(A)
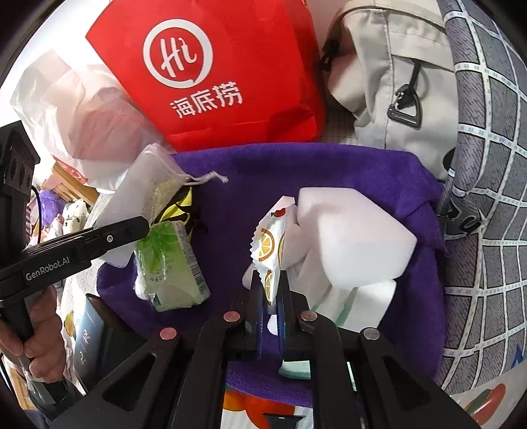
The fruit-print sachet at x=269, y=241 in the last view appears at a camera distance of 10cm.
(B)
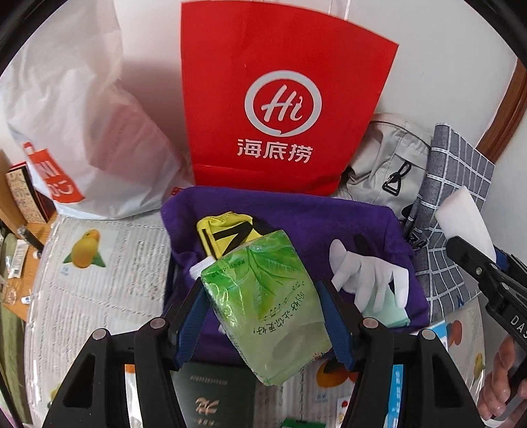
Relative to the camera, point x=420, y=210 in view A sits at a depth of 12cm.
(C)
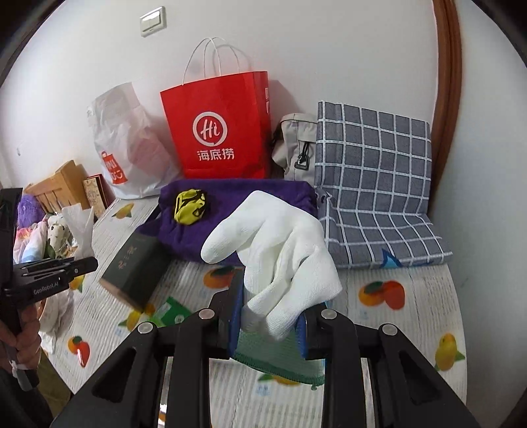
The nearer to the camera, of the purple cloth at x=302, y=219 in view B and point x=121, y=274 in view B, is point x=121, y=274 in view B.
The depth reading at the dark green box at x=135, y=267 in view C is 26cm.
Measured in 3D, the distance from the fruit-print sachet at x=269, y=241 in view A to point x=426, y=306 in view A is 11cm.
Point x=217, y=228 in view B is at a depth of 26cm.
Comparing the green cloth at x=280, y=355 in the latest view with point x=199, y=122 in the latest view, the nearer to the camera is the green cloth at x=280, y=355 in the latest view.
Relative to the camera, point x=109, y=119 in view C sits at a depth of 31cm.
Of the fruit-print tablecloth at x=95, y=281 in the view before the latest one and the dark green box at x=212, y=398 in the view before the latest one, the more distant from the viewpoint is the fruit-print tablecloth.
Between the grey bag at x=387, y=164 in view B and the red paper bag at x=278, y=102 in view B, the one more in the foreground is the red paper bag.
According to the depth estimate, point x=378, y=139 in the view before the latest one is 28cm from the camera.
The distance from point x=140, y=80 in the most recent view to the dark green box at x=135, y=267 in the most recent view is 56cm.
